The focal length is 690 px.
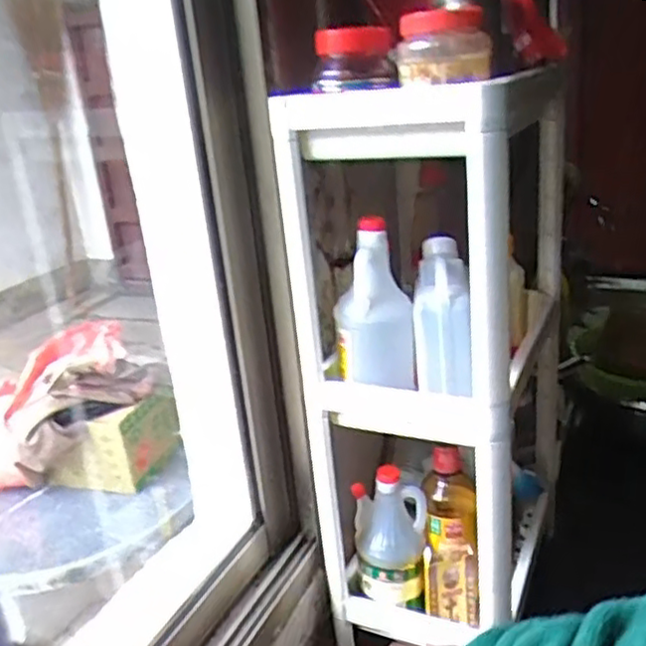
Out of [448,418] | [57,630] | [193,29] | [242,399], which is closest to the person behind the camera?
[193,29]

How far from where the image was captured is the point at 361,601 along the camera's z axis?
2.726ft

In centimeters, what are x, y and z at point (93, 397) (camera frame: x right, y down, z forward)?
(-60.7, 19.6, 182.2)

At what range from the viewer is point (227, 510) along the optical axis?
89.1cm

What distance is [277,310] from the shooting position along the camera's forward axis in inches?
30.19

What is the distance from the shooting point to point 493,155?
2.033 ft

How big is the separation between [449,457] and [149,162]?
482 mm

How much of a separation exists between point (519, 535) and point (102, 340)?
1.455 metres

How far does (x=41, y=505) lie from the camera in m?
1.827

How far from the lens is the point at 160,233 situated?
794mm

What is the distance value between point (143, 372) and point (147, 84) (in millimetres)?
1291

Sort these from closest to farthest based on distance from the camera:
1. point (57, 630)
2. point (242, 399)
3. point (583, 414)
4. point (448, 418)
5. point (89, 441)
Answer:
point (448, 418)
point (242, 399)
point (583, 414)
point (89, 441)
point (57, 630)

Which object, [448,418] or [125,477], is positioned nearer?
[448,418]

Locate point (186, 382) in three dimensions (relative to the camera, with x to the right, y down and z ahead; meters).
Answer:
(-0.173, 0.075, 0.872)

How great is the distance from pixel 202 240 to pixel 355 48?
0.819 feet

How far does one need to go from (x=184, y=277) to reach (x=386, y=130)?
305 mm

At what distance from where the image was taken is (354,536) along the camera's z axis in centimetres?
84.8

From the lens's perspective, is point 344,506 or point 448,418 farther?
point 344,506

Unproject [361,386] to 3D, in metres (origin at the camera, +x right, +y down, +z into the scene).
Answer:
(0.041, 0.067, 0.730)

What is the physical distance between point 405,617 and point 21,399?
1463 millimetres

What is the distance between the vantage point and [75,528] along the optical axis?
1.775 meters

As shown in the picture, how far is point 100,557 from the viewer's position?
164.7 centimetres

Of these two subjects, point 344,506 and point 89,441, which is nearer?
point 344,506
